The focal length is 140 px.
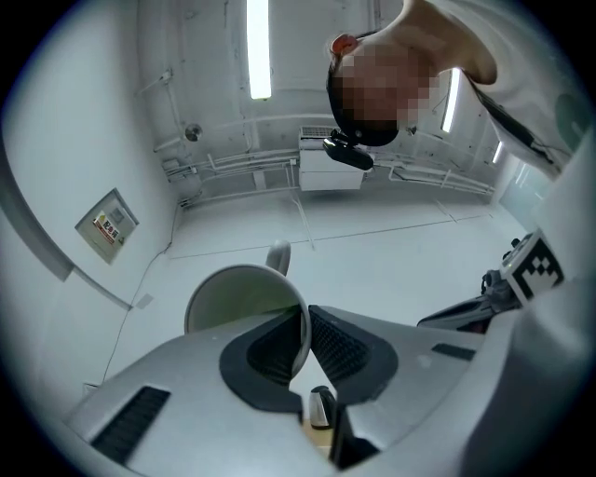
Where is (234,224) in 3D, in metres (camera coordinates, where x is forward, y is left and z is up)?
(1.627, 0.803, 0.166)

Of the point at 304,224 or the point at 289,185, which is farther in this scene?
the point at 289,185

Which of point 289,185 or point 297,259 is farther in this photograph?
point 289,185

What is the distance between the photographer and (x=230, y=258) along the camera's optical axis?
1294 millimetres

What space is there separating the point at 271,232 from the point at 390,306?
52.42 inches

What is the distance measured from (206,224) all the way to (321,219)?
4.891 ft

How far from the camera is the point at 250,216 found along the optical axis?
1723 mm

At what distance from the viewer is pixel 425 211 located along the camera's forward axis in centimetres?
178.2

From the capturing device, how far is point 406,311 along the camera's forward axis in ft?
2.97

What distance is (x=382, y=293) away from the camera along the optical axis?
1023mm

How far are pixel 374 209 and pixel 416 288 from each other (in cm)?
115.2

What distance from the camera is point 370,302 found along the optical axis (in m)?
0.98

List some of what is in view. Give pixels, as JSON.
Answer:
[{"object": "mug", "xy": [237, 293]}]

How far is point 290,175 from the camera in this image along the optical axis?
1.90 meters

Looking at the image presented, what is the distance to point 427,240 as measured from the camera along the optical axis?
1377 mm

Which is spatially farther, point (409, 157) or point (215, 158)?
point (409, 157)

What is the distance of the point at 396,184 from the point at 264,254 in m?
2.74

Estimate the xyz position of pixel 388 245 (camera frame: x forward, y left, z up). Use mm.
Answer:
(1355, -950, -74)
